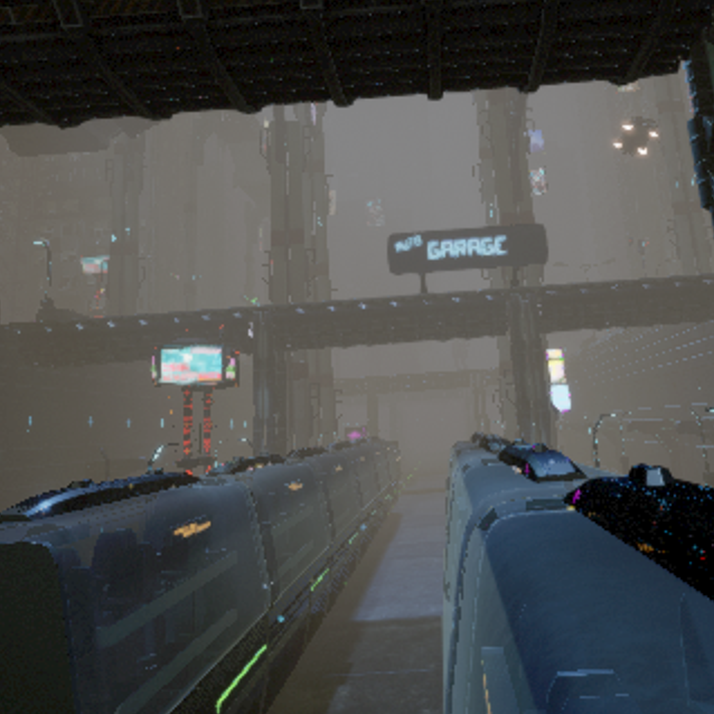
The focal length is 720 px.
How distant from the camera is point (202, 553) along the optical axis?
14.1 m

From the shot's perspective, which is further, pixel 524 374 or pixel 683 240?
pixel 683 240

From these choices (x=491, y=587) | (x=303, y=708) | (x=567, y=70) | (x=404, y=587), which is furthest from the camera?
(x=404, y=587)

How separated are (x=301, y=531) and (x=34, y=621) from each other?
16190mm

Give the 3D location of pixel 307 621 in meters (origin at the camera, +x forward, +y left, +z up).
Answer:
(21.31, 1.23, -7.07)

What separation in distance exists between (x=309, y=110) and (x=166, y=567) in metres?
48.8

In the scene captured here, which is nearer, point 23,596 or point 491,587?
point 491,587

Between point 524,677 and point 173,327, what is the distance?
34511mm

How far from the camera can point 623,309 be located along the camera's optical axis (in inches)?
1396

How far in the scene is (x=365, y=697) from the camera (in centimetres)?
2033

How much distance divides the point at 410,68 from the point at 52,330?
34219 millimetres

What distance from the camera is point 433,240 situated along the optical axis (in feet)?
113

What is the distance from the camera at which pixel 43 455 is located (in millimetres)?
41685

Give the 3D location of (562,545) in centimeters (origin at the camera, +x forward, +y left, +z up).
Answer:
(684, -194, -170)

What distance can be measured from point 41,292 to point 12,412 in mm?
47773

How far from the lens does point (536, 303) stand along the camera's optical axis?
3644 cm

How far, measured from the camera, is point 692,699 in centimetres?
535

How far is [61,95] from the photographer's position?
9345 mm

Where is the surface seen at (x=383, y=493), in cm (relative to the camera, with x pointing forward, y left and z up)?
(4585, -186, -803)

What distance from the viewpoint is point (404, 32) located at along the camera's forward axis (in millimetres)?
8083

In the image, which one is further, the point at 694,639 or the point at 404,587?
the point at 404,587

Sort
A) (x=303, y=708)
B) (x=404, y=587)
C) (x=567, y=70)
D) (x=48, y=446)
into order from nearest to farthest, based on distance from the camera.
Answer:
(x=567, y=70) → (x=303, y=708) → (x=404, y=587) → (x=48, y=446)

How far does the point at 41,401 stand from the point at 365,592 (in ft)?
68.9
